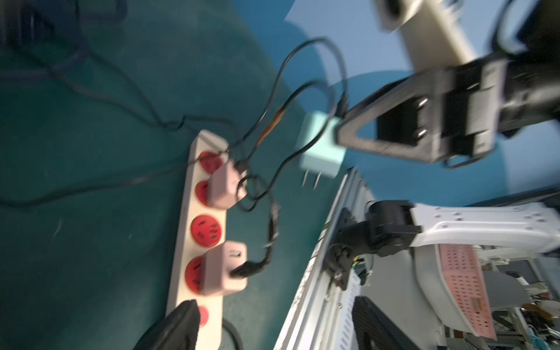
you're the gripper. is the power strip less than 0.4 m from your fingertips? yes
